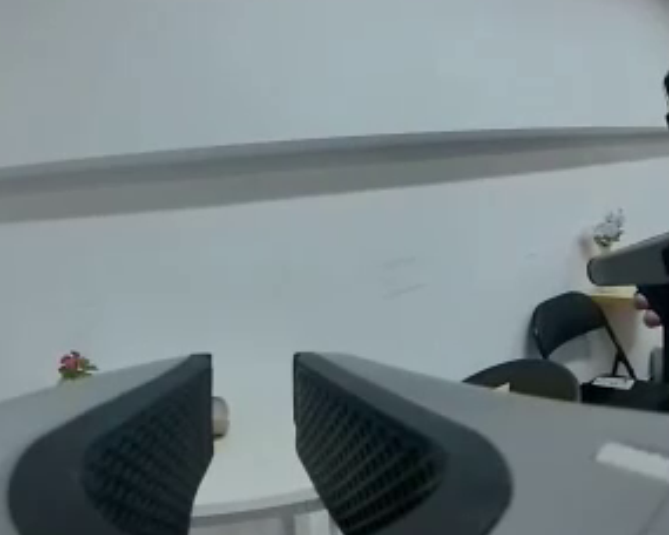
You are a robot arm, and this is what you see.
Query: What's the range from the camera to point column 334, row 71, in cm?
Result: 106.2 centimetres.
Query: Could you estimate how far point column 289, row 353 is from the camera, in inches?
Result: 46.7 inches.
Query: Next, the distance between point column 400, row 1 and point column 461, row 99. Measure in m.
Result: 0.464 metres.
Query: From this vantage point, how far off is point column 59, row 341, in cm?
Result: 93.9 centimetres.
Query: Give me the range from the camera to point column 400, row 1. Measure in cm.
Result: 115.8 centimetres.
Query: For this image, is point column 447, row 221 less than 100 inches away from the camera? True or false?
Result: True.
